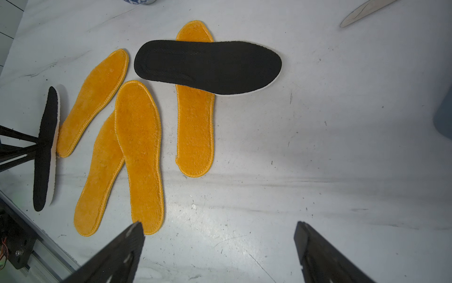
(1) Describe the move, relative to the hand, that would put the fingertips at the orange insole at pixel (137, 118). Roughly is fine.
Solution: Left 14 centimetres, up 0 centimetres, forward 19 centimetres.
